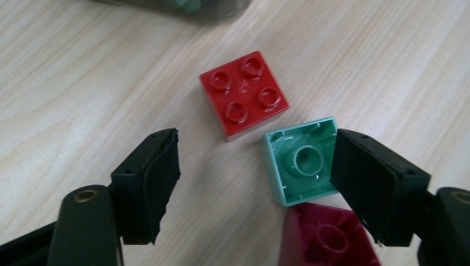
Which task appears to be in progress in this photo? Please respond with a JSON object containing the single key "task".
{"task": "manipulating toy building bricks with a gripper"}
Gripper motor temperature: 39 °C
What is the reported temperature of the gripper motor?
39 °C
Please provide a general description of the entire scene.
Several toy bricks in red, green and dark red lie between and beyond the two black jaws of a gripper. Part of a dark, blurred object is visible at the top edge of the view.
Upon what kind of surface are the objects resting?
A light wood-grain surface.
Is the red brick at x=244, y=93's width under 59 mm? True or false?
True
